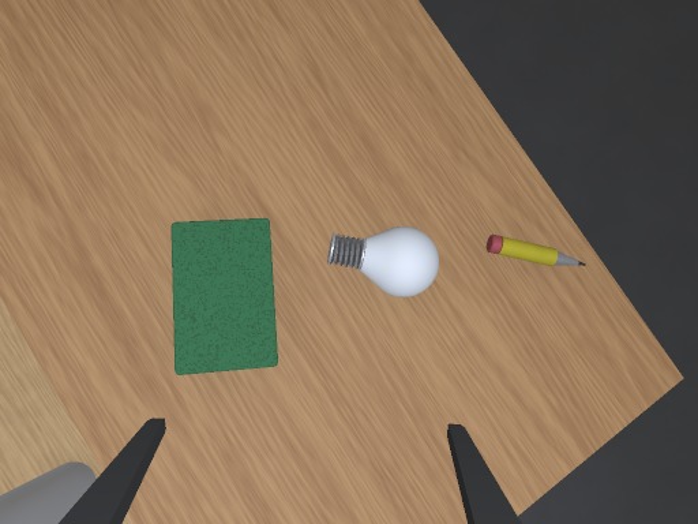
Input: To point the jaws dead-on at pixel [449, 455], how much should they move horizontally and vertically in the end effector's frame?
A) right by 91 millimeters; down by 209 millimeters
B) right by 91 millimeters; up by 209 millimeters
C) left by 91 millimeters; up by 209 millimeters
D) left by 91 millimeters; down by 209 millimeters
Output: A
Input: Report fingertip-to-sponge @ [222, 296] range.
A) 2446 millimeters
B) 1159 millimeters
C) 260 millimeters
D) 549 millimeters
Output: C
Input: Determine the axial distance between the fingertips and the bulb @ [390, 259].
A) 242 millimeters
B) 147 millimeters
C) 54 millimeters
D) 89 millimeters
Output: A
